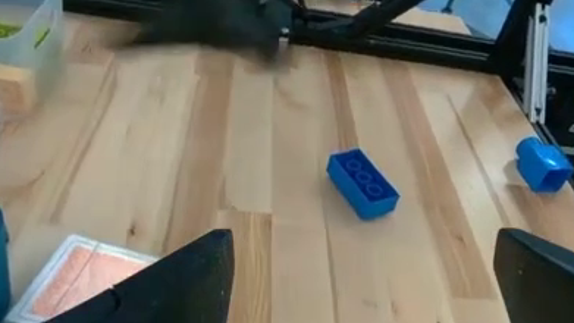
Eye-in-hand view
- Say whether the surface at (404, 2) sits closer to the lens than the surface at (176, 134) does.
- no
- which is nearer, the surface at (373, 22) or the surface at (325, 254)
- the surface at (325, 254)
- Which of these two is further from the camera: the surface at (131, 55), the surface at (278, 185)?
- the surface at (131, 55)
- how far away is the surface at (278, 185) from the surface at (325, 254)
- approximately 8.1cm
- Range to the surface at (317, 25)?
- approximately 61.7cm
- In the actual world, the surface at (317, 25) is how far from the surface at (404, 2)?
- approximately 11.3cm
